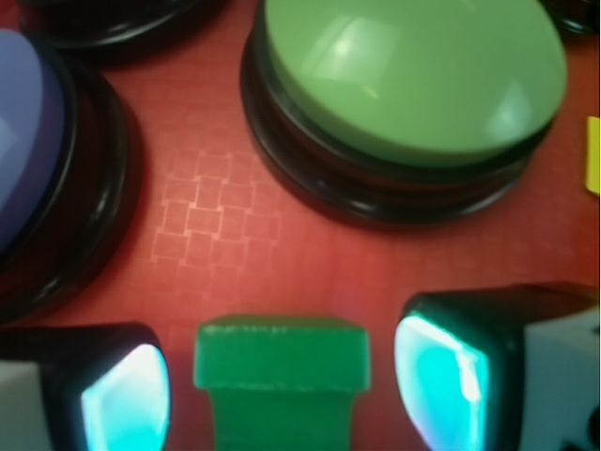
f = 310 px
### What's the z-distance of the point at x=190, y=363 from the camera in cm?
That's 7.8 cm.

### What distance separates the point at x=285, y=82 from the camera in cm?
About 6.1 cm.

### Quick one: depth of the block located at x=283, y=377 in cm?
Roughly 5.0 cm.

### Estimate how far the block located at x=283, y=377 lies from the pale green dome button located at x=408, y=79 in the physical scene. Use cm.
Straight line: 5.8 cm.

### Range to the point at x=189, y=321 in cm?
Roughly 8.0 cm.

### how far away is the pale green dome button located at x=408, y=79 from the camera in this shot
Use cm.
Around 5.7 cm.

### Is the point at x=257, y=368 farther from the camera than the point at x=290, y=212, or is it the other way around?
The point at x=290, y=212, I'd say.

